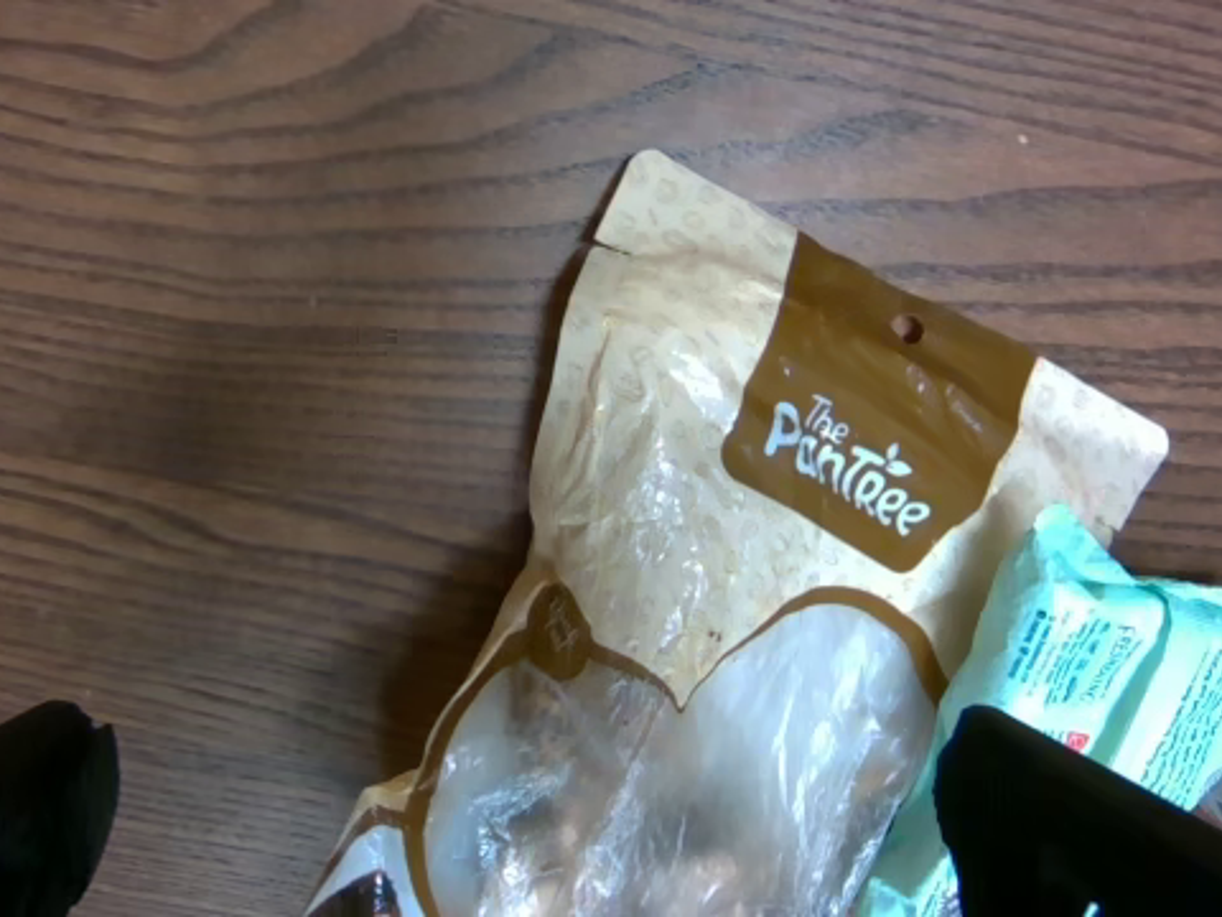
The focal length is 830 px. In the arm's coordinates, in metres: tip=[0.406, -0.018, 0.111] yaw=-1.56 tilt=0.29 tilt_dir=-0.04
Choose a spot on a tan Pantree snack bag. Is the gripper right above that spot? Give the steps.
Tan Pantree snack bag: at (813, 444)
Going straight down, the gripper lands at: (485, 517)
Gap right in the image ≈ 0.072 m
Gap up in the image ≈ 0.023 m
Image right, in the arm's axes = (cos(yaw), sin(yaw)) = (cos(-1.56), sin(-1.56)) = (0.011, -1.000)
Image up, in the arm's axes = (-sin(yaw), cos(yaw)) = (1.000, 0.011)
Move = gap right × image right + gap up × image up = 0.072 × (0.011, -1.000) + 0.023 × (1.000, 0.011) = (0.024, -0.072) m
Goal = tip + move = (0.406, -0.018) + (0.024, -0.072) = (0.430, -0.090) m
Length of the move = √(0.024² + (-0.072)²) = 0.076 m
Lined up (within 0.02 m)? 0.076 ≥ 0.02, so no
